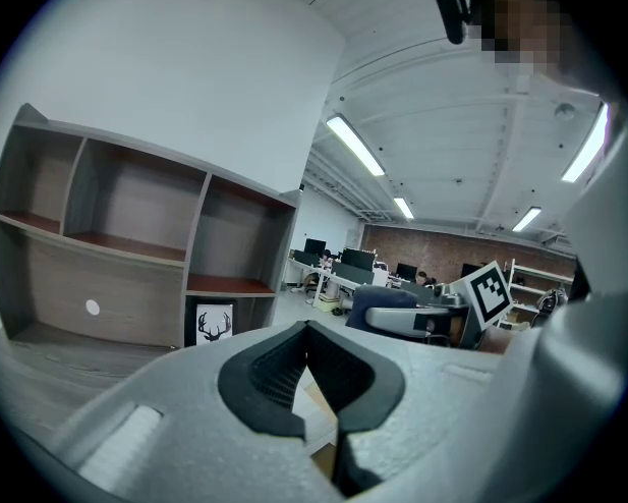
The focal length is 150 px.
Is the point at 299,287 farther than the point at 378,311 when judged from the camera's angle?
Yes

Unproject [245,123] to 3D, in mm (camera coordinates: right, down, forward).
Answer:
(-231, -436, 402)

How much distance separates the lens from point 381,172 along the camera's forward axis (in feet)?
6.634

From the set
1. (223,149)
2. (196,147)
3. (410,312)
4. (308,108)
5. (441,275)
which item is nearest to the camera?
(410,312)

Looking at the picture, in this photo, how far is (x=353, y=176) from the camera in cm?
314.1

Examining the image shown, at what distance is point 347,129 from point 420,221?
4436 millimetres

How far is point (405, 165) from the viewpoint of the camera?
89.17 inches

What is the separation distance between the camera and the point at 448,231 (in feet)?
12.821

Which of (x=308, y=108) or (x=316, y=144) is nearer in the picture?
(x=308, y=108)

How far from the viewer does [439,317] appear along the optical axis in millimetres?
146

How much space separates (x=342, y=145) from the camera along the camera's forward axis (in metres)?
2.200

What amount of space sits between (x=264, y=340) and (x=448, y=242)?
5717 mm

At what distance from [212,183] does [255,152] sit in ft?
0.680

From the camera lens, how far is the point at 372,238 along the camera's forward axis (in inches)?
224.50

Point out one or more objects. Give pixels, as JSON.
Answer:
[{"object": "shelf", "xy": [138, 246]}]

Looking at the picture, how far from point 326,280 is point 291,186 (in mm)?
2959

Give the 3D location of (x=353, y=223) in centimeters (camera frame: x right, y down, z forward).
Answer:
(142.3, -100.0, 535.7)

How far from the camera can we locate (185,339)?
0.362m
